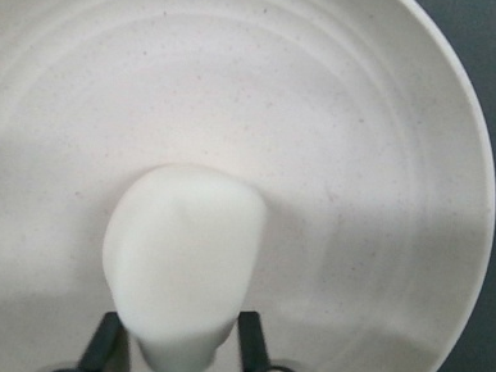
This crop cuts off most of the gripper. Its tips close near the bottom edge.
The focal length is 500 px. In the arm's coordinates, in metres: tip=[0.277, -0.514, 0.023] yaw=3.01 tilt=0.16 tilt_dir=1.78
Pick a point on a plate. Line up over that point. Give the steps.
Plate: at (142, 39)
Spot straight below the gripper: (183, 361)
Gap right in the picture ≈ -0.010 m
Gap up in the picture ≈ 0.104 m
Picture right, in the arm's axes = (cos(yaw), sin(yaw)) = (cos(3.01), sin(3.01)) = (-0.991, 0.131)
Picture up, in the arm's axes = (-sin(yaw), cos(yaw)) = (-0.131, -0.991)
Move = gap right × picture right + gap up × picture up = -0.010 × (-0.991, 0.131) + 0.104 × (-0.131, -0.991) = (-0.004, -0.104) m
Goal = tip + move = (0.277, -0.514) + (-0.004, -0.104) = (0.273, -0.618) m
Distance to move = √((-0.004)² + (-0.104)²) = 0.104 m
Lined up already (within 0.02 m)? 0.104 ≥ 0.02, so no
